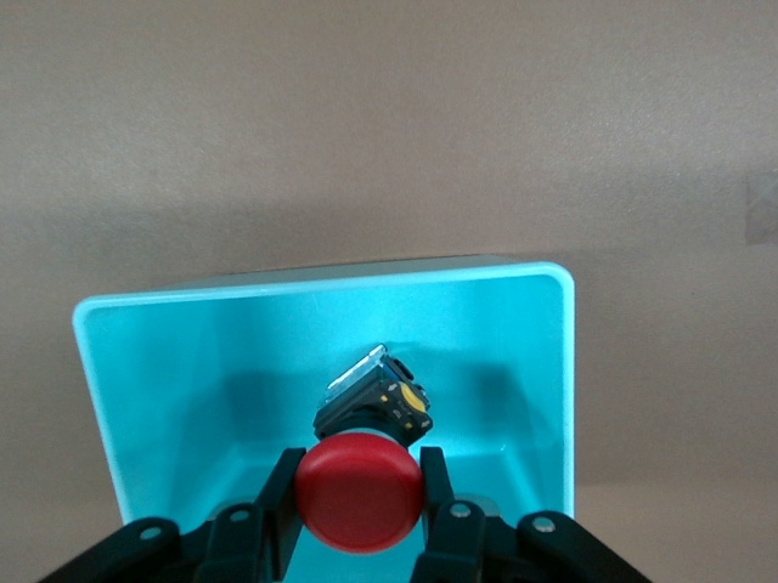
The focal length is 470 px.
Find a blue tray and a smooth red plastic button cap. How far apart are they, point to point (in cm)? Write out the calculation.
Blue tray: pixel (209, 373), depth ≈ 20.1 cm
Smooth red plastic button cap: pixel (358, 482), depth ≈ 13.1 cm
Difference in the image plane ≈ 7.1 cm
Depth difference = 20.1 − 13.1 = 7.0 cm
Distance = √(difference in the image plane² + depth difference²) = √(7.1² + 7.0²) = 10.0 cm
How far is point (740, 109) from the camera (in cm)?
17.9
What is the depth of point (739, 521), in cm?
21.8
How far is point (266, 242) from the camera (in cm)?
19.7
